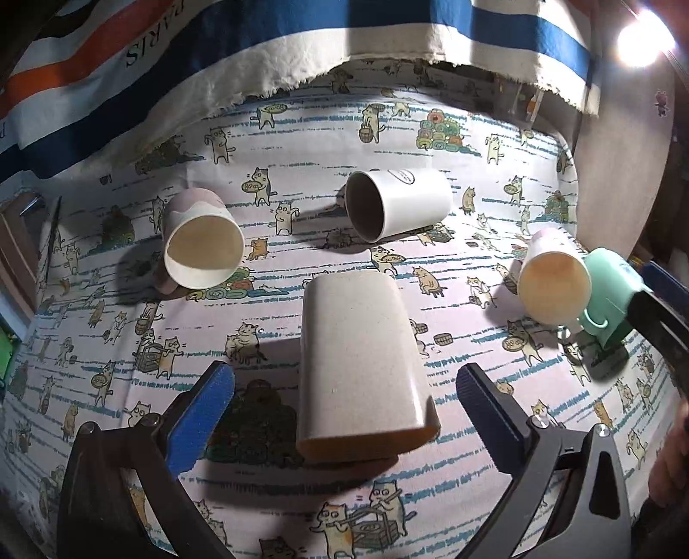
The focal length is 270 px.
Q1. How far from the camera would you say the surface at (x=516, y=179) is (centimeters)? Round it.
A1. 34

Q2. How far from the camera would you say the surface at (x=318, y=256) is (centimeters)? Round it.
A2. 28

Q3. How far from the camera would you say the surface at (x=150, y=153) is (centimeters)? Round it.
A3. 25

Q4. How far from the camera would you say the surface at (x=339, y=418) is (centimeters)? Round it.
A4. 10

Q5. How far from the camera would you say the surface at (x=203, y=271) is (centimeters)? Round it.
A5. 26

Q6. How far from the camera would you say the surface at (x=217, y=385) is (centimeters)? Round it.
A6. 9

